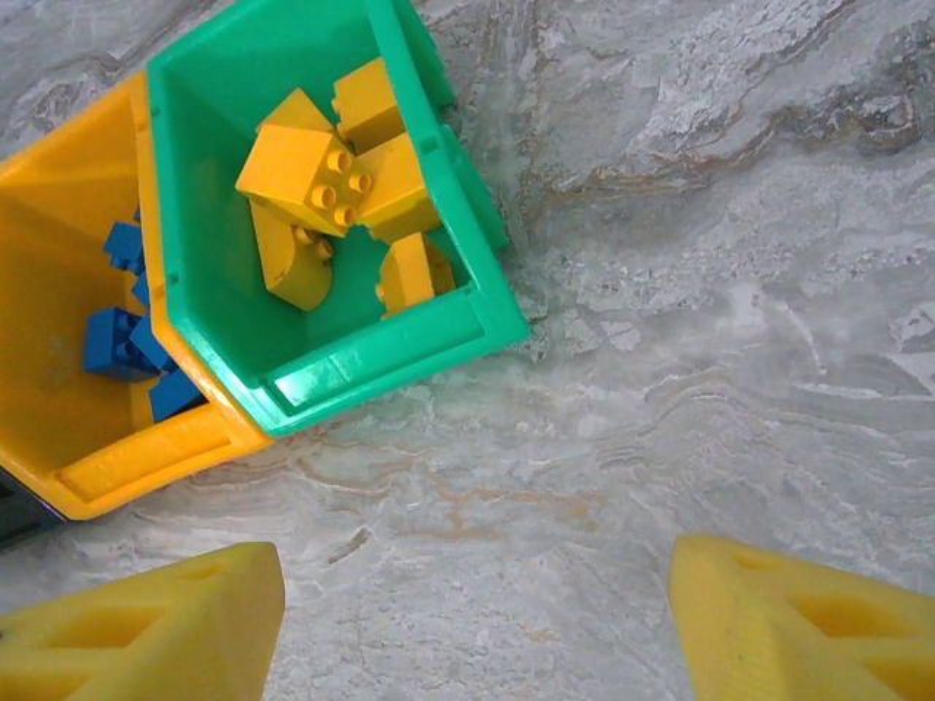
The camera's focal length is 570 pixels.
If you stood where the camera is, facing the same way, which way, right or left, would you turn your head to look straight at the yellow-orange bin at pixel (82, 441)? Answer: left
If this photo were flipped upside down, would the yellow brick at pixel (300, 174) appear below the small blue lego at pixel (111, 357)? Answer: yes
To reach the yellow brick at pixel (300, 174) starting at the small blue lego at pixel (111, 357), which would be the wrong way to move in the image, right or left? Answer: left
